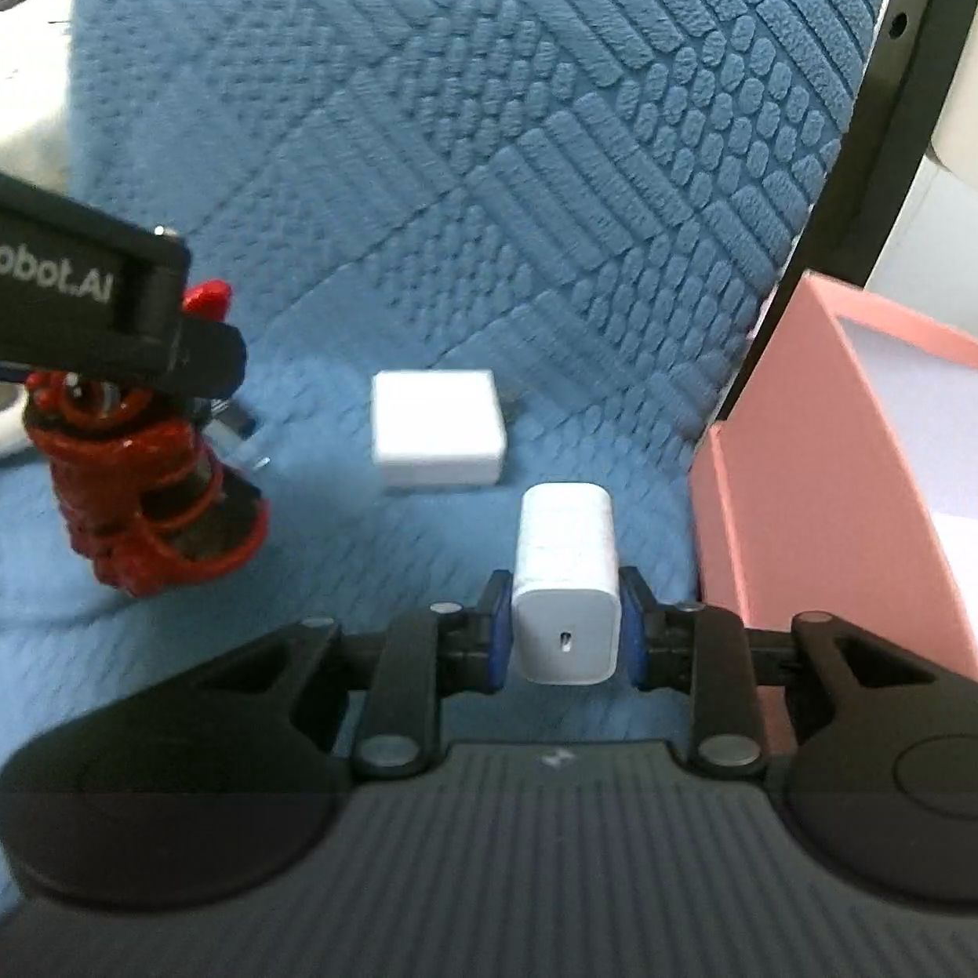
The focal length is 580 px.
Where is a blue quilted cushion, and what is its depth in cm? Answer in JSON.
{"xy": [474, 194], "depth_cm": 21.4}
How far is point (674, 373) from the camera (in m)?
0.259
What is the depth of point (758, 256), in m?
0.217
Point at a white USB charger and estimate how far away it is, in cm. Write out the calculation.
Pixel: (565, 587)
Edges: (512, 584), (619, 584)
Size in the image = 619 - 512 = 107 px
True size ≈ 2.3 cm
Distance = focal length · true size / size in the image = 580 · 2.3 / 107 = 12.5 cm
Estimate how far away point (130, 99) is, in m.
0.181
